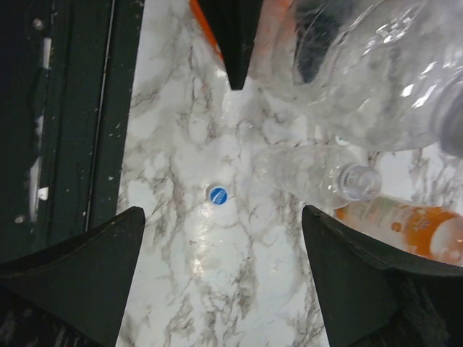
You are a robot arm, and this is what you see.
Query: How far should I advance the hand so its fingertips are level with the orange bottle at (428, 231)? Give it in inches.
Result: 2 inches
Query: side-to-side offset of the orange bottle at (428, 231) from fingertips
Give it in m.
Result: right: 0.21 meters
